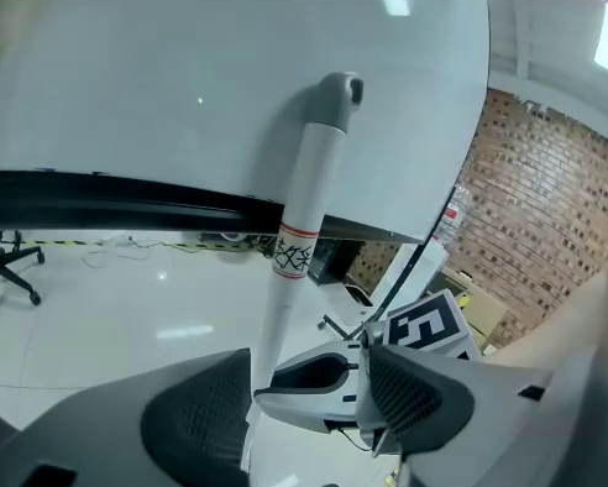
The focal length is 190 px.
Q1. checking depth order, the surface at (x=223, y=282) or the surface at (x=206, y=240) nearer the camera?
A: the surface at (x=223, y=282)
B: the surface at (x=206, y=240)
A1. A

Q2. Which of the surface at (x=393, y=168) or the surface at (x=331, y=381) is the shorter distance from the camera?
A: the surface at (x=331, y=381)
B: the surface at (x=393, y=168)
A2. A

Q3. Depth order question: does the surface at (x=286, y=178) come after the surface at (x=368, y=268) going away from the camera?
A: Yes
B: No
A3. B

